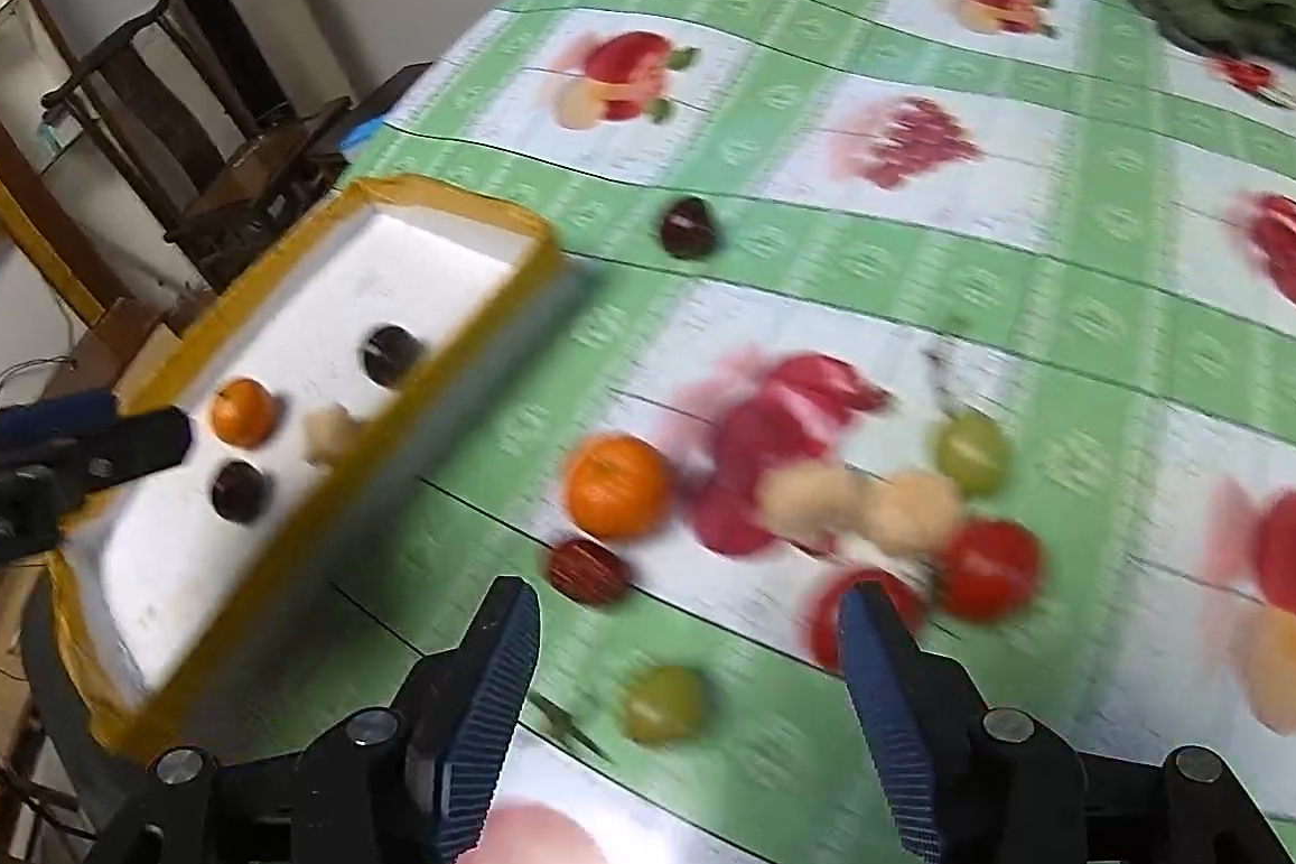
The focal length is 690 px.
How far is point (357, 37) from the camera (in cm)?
170.3
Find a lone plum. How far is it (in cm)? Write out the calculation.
Location: (691, 228)
Edge pixels: (672, 200), (703, 261)
Size in pixels = sqrt((703 - 672)**2 + (261 - 200)**2) = 68 px
Physical size ~ 3.1 cm
Distance = focal length * physical size / size in pixels = 690 * 3.1 / 68 = 31.5 cm
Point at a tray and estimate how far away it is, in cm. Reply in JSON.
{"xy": [443, 373], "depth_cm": 25.5}
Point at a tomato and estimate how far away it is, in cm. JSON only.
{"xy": [991, 569], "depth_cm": 17.2}
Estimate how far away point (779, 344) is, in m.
0.27
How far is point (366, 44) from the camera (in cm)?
172.2
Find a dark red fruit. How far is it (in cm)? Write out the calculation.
Location: (588, 569)
Edge pixels: (549, 549), (625, 597)
Size in pixels = sqrt((625 - 549)**2 + (597 - 549)**2) = 90 px
Physical size ~ 2.9 cm
Distance = focal length * physical size / size in pixels = 690 * 2.9 / 90 = 22.2 cm
